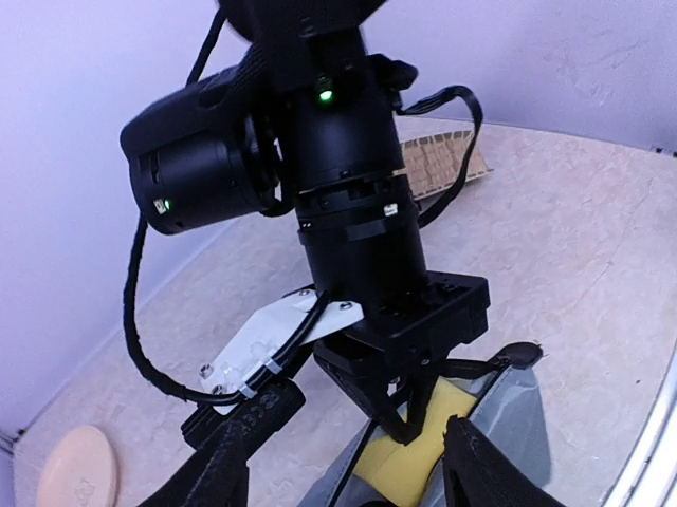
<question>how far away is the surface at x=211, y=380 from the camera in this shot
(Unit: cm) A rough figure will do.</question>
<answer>15 centimetres</answer>
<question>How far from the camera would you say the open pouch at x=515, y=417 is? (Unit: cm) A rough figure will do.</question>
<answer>18 centimetres</answer>
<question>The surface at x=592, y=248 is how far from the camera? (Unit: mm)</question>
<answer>343 millimetres</answer>
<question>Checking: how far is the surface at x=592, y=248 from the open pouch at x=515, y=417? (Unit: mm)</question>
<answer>256 millimetres</answer>
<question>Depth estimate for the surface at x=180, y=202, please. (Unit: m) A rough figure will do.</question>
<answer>0.16 metres</answer>
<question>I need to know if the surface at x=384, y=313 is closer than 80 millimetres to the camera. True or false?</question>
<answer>False</answer>
